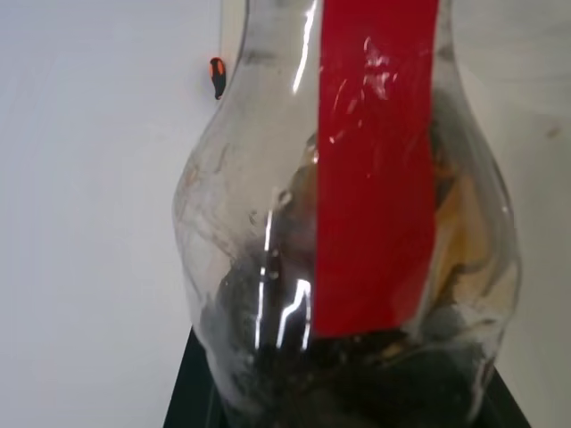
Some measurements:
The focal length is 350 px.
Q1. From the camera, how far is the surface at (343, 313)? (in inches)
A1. 3.6 inches.

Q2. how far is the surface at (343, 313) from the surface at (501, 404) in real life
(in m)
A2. 0.039 meters.

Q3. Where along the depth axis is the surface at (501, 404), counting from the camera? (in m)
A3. 0.070 meters.

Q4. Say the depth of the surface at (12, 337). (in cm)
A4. 44.5 centimeters.

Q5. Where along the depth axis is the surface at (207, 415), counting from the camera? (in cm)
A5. 6.4 centimeters.

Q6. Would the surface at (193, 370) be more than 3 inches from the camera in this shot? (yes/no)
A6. No.

